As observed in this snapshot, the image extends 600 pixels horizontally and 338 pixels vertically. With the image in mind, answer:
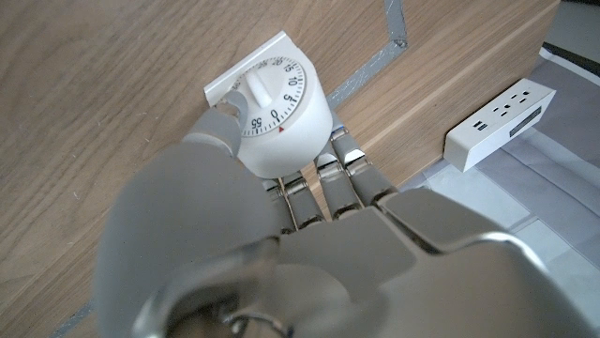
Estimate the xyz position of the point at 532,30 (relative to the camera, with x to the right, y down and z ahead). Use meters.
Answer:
(0.311, -0.173, 0.276)

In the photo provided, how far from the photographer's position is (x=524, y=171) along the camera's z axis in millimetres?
369

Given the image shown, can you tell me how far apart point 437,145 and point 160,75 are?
0.412 metres

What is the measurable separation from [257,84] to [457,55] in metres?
0.265

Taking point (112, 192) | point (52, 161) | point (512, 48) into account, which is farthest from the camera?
point (512, 48)

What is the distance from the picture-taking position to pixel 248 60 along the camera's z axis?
0.542ft

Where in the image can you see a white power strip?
(500, 122)

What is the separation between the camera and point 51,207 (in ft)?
0.613

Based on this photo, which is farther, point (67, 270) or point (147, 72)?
point (67, 270)

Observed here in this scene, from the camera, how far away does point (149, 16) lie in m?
0.134

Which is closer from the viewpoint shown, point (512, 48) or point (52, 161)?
point (52, 161)

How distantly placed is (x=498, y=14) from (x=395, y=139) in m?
0.162

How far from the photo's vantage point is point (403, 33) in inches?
8.18

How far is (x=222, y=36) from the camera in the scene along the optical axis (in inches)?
6.09

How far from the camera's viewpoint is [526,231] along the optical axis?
0.337 metres

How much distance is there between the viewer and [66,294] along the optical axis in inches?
10.17

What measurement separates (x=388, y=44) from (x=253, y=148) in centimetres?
18.0

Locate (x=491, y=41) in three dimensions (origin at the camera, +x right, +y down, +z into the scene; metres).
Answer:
(0.244, -0.151, 0.261)
